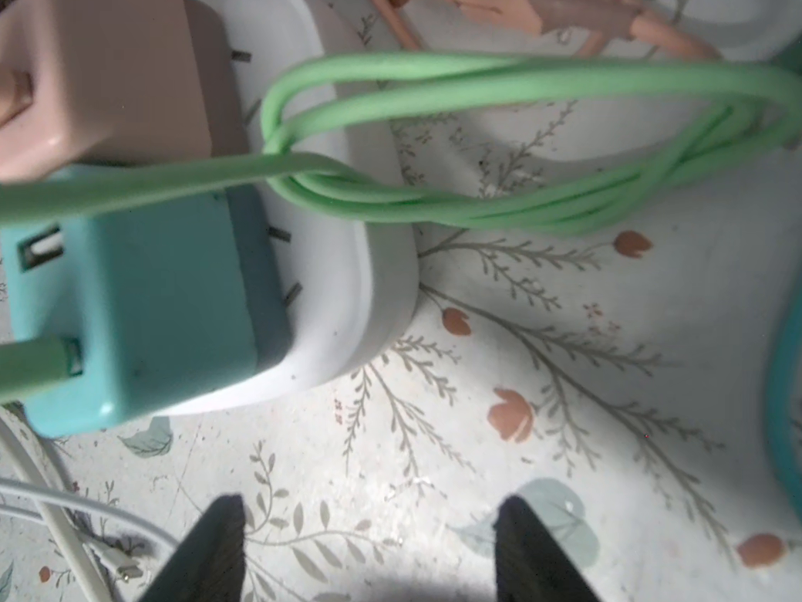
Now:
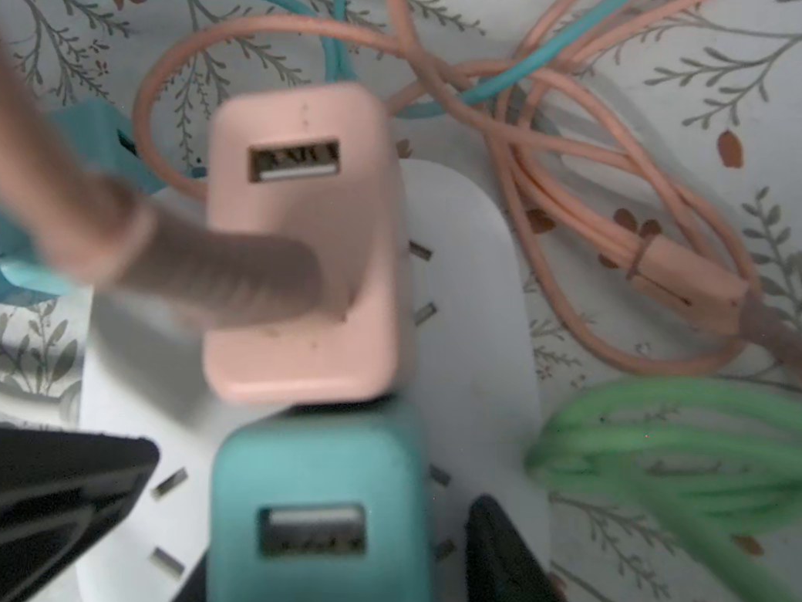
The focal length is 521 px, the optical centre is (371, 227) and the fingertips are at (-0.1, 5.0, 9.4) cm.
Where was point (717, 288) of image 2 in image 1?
out of view
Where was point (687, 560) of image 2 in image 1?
[574, 270]
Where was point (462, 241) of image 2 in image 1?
[270, 35]
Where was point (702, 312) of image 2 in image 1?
[513, 15]
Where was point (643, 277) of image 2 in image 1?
[463, 4]
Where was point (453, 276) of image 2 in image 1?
[268, 68]
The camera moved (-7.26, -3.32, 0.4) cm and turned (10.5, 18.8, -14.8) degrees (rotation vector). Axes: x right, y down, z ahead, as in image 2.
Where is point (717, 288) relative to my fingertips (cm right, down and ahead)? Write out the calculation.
In image 1: out of view, so can't triangulate
Depth by eye ≈ 10.8 cm
Right of the camera = (x − centre x) × depth / focal length = (717 − 371) × 10.8 / 521 = 7.2 cm
Down from the camera = (y − centre y) × depth / focal length = (288 − 227) × 10.8 / 521 = 1.3 cm
From the fingertips = (right, down, depth) − fingertips = (7.2, 1.3, 10.8) − (-0.1, 5.0, 9.4) = (7.3, -3.7, 1.4) cm
Between the fingers? no
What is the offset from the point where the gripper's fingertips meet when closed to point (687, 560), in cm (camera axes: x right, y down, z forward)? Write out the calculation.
In image 1: (574, 270)
Lens distortion: small
Corrected for the turn = (574, 270) rotated by (-10.5, -18.8, 14.8) degrees = (370, 391)
Parallax in x = 370 − 687 = -317 px
Pixels from centre = 370 − 371 = -1 px
Depth = (focal length × move right − pixels from centre × move ahead) / parallax = (521 × (-7.26) − (-1) × 0.4) / (-317) = (-3782.46 − (-0.4)) / (-317) = -3782.06 / (-317) = 11.9 cm
Right of the camera ≈ 7.3 cm
Down from the camera ≈ 7.1 cm
From the fingertips = (right, down, depth) − fingertips = (7.3, 7.1, 11.9) − (-0.1, 5.0, 9.4) = (7.4, 2.1, 2.5) cm
Between the fingers? no
